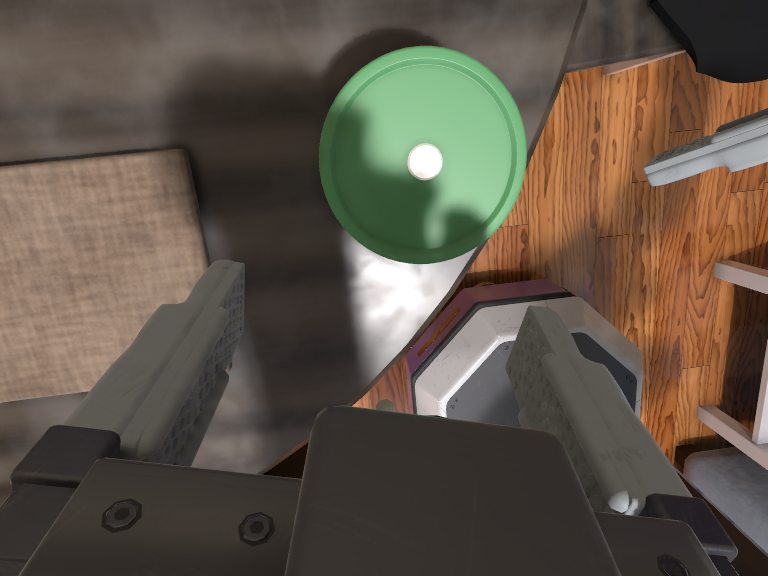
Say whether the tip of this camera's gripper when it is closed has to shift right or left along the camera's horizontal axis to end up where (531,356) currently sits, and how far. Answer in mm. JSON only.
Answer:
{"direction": "right", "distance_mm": 47}

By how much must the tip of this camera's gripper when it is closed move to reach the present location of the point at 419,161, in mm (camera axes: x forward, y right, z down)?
(45, 16, -67)

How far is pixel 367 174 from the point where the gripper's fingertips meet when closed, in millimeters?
77

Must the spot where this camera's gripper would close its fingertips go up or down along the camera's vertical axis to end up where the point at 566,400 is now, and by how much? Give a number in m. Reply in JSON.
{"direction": "down", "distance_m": 0.018}

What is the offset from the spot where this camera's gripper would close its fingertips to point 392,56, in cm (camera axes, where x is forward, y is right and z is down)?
(3.2, 0.4, -10.7)

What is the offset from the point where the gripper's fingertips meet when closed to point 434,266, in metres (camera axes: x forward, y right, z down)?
(0.138, 0.033, -0.025)

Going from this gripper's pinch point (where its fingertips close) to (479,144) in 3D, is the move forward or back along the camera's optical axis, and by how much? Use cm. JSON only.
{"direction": "forward", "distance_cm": 4.7}

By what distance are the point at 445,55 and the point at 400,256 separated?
88 mm

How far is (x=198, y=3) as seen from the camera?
244mm

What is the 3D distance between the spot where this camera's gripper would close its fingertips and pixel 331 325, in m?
0.148

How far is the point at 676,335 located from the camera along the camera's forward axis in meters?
1.187

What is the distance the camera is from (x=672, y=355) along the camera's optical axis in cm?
120.3

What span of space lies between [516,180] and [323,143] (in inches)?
3.50

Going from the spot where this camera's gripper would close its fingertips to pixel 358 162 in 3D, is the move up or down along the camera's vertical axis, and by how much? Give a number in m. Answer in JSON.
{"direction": "up", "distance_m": 0.066}

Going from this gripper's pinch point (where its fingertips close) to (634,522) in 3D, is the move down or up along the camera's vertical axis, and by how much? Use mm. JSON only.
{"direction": "down", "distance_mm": 27}

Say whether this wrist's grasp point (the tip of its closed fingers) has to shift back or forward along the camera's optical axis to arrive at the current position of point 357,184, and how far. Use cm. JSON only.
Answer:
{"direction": "forward", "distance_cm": 4.7}

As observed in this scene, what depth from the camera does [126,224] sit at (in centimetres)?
26.0

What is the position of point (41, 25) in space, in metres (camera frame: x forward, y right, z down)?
(0.240, -0.181, -0.139)

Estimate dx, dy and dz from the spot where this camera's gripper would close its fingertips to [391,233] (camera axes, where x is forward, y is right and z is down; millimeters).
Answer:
(55, 4, -36)

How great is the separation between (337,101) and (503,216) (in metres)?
0.091
